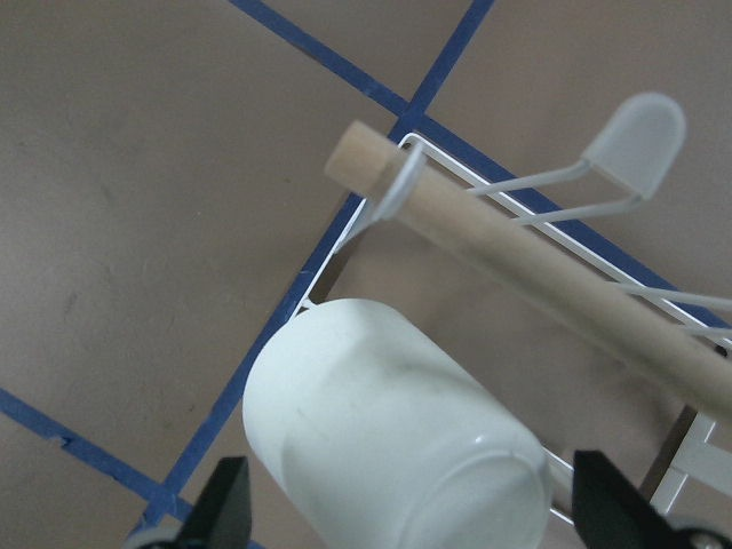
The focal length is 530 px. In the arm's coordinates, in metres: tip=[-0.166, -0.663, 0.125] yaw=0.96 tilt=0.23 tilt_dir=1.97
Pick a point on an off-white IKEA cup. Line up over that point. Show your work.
Off-white IKEA cup: at (388, 446)
Going straight down, the gripper lands at: (407, 465)
Error right in the image ≈ -0.009 m
Error up in the image ≈ 0.013 m
Image right, in the arm's axes = (cos(yaw), sin(yaw)) = (cos(0.96), sin(0.96)) = (0.574, 0.819)
Image up, in the arm's axes = (-sin(yaw), cos(yaw)) = (-0.819, 0.574)
Move = error right × image right + error up × image up = -0.009 × (0.574, 0.819) + 0.013 × (-0.819, 0.574) = (-0.016, 0.000) m
Goal = tip + move = (-0.166, -0.663) + (-0.016, 0.000) = (-0.182, -0.663) m
Length of the move = √((-0.016)² + 0.000²) = 0.016 m
Lined up before the move (within 0.02 m)? 0.016 < 0.02, so yes
